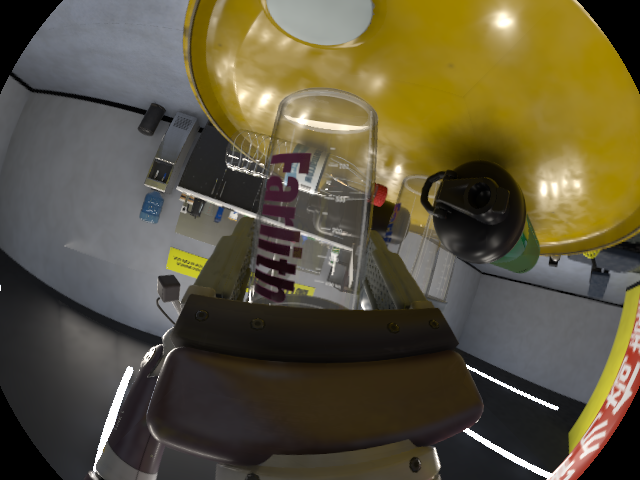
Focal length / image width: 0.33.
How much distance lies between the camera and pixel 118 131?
1.682 m

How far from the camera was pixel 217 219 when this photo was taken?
234.0 centimetres

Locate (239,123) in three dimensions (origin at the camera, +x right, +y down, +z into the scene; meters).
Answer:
(-0.114, -0.165, 0.255)

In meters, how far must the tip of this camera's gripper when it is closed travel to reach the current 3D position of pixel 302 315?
0.093

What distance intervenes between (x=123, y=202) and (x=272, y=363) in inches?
126.12

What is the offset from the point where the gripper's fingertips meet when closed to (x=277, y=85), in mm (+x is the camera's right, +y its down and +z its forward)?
(-31, -142, 3)

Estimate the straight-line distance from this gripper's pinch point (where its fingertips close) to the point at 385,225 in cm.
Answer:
23.5

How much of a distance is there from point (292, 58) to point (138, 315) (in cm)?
344.7

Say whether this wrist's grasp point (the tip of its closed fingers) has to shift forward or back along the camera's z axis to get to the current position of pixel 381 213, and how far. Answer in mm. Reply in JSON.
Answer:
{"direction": "forward", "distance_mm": 195}

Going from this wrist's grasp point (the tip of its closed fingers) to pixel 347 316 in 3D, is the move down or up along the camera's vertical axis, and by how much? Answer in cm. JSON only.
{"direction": "down", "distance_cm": 2.5}

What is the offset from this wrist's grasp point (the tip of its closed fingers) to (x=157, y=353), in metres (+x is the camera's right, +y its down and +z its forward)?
(-0.192, 0.140, 0.027)

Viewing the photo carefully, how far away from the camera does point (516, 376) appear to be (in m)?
3.579

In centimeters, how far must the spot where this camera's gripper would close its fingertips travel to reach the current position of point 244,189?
216.3

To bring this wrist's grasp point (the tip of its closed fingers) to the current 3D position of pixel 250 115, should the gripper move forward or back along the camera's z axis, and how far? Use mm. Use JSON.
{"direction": "forward", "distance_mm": 70}

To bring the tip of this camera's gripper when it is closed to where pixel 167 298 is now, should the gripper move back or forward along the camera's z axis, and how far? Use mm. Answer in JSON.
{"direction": "forward", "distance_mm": 32}

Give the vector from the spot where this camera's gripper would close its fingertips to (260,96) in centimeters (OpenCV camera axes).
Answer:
(-5.4, -14.9, 2.5)

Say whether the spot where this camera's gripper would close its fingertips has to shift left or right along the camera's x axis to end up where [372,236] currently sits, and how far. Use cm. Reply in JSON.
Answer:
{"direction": "right", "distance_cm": 4.4}

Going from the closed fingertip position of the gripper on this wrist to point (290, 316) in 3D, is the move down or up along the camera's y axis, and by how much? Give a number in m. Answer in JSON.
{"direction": "down", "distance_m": 0.023}

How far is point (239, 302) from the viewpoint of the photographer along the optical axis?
0.063m

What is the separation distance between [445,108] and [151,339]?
348.0cm
